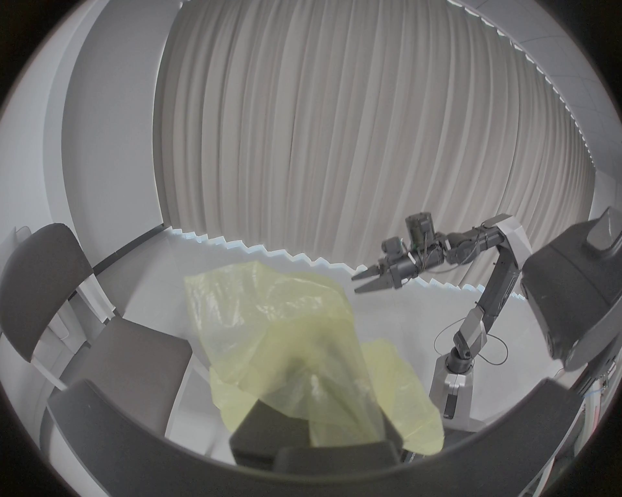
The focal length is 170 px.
What's the camera depth reading for pixel column 207, row 200, in metres? A rough figure will do. -> Approximately 1.4m.
If I'm looking through this camera, how far away is pixel column 416, row 122, in metres? A rough figure will do. -> Approximately 0.9m.
How far is pixel column 194, row 171 from where the picture was taken, in metres? A rough figure will do. -> Approximately 1.2m.
For pixel column 269, row 124 and pixel column 210, row 262, which is farther from the camera? -> Pixel column 210, row 262.
